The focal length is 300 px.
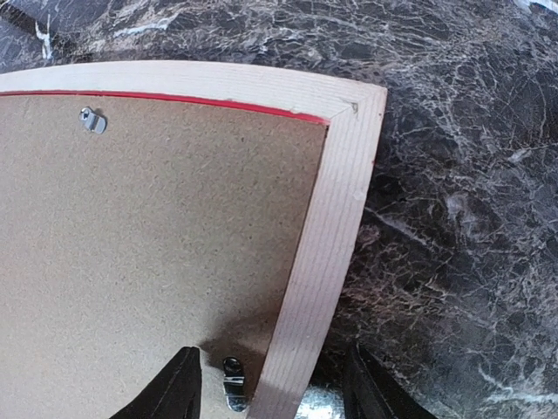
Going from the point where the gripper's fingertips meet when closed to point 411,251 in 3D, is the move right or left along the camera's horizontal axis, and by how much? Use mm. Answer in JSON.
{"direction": "right", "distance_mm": 50}

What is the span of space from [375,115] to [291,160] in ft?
0.106

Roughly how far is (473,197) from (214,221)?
9.8 cm

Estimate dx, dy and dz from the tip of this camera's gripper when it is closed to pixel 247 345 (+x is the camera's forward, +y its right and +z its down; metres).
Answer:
(0.008, -0.009, -0.002)

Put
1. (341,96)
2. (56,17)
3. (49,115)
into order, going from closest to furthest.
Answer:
(341,96), (49,115), (56,17)

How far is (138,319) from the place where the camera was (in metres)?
0.112

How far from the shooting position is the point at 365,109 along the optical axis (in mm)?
87

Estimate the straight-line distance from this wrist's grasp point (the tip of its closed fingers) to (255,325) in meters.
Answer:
0.015

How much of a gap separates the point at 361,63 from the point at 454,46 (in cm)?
4.4

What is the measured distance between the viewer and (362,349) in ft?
0.282

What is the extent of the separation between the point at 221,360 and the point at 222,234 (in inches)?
1.92

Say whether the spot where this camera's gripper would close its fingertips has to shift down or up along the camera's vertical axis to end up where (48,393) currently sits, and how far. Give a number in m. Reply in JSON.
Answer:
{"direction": "down", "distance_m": 0.062}

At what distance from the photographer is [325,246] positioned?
0.088 m

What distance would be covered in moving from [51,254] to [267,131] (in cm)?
12.5

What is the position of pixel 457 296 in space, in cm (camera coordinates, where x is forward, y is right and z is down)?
(9.4, 6.9, 3.2)

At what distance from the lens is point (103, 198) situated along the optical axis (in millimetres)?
119

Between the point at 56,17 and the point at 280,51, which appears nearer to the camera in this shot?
the point at 280,51

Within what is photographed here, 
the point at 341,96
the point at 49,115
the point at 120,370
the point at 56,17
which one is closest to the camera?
the point at 341,96

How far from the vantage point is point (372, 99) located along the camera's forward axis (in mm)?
87

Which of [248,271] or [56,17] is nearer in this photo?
[248,271]

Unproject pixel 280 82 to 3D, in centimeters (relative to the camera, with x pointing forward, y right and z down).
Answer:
(9.6, 0.3, -4.4)

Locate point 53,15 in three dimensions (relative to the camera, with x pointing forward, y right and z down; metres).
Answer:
(0.167, -0.183, -0.164)

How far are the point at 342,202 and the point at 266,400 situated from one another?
7.3 centimetres

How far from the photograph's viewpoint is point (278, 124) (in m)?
0.104

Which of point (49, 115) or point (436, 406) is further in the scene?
point (49, 115)

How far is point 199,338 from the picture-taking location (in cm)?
10.6

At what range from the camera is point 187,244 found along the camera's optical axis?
0.359ft
